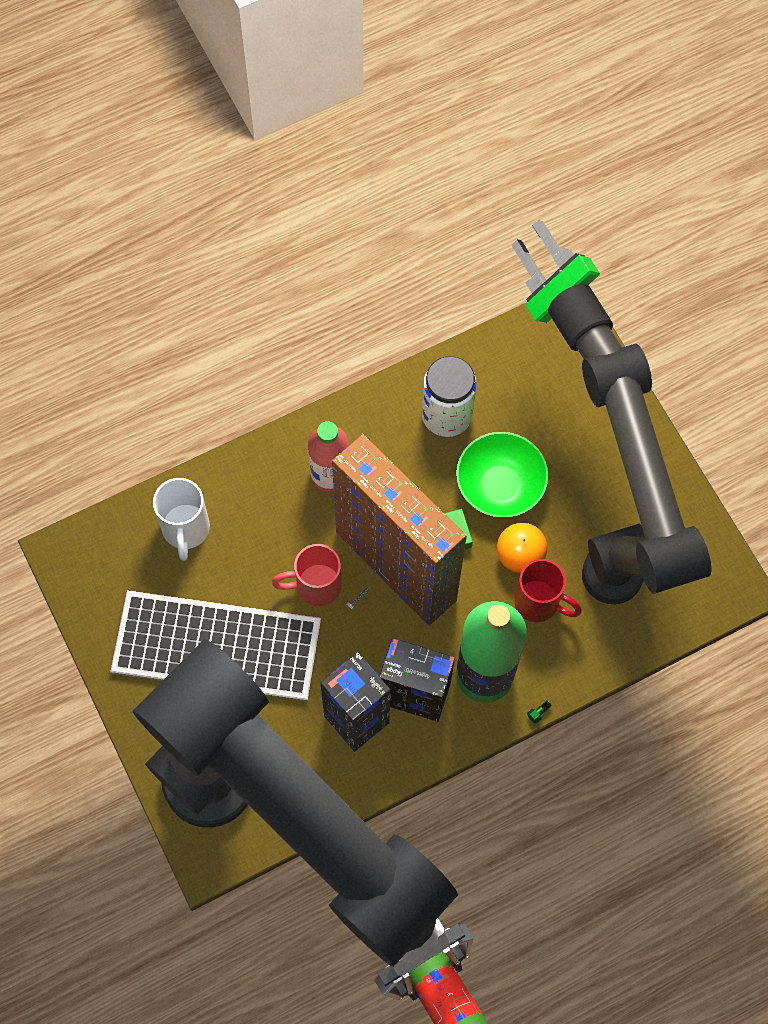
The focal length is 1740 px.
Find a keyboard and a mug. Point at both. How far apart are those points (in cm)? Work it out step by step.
Keyboard: pixel (231, 627), depth ~ 263.6 cm
Mug: pixel (314, 575), depth ~ 267.9 cm
Offset across the image ~ 14.6 cm
Depth offset = 267.9 - 263.6 = 4.3 cm
Total distance = sqrt(offset across the image**2 + depth offset**2) = sqrt(14.6**2 + 4.3**2) = 15.2 cm
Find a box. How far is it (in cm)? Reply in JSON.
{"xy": [397, 529], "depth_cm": 240.2}
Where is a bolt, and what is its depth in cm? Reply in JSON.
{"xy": [538, 712], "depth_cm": 259.5}
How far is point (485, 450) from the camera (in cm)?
273.5
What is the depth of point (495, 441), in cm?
273.0
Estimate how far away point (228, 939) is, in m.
3.21
